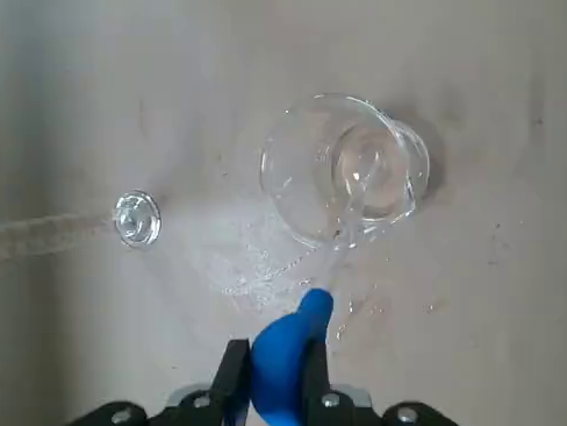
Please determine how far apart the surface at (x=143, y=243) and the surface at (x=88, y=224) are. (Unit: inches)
roughly 2.3 inches
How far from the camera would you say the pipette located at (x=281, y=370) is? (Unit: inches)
Estimated at 5.5 inches.
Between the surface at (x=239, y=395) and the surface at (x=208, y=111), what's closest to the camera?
The surface at (x=239, y=395), I think.
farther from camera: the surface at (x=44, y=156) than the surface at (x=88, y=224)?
Yes
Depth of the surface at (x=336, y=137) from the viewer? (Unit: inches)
The depth is 14.8 inches.
